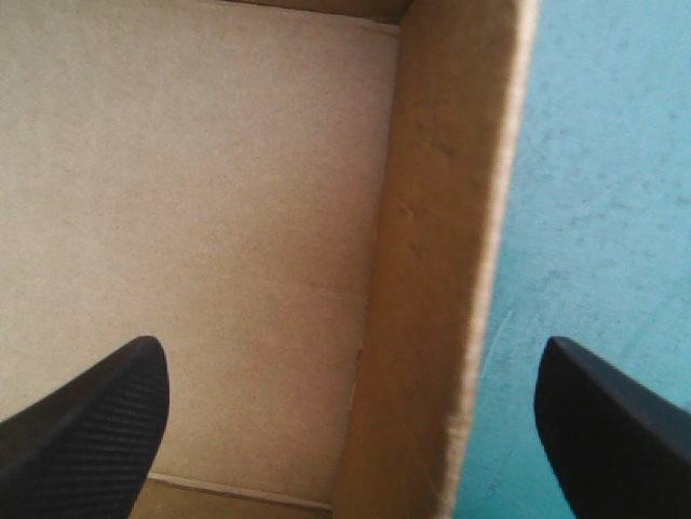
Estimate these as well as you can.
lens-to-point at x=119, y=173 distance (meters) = 0.190
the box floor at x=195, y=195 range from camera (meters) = 0.189
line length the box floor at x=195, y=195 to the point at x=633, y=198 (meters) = 0.151
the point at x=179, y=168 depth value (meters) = 0.188
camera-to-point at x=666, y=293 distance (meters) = 0.186
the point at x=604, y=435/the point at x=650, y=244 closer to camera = point at x=604, y=435
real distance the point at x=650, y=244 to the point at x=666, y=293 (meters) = 0.018
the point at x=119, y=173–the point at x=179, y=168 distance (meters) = 0.022
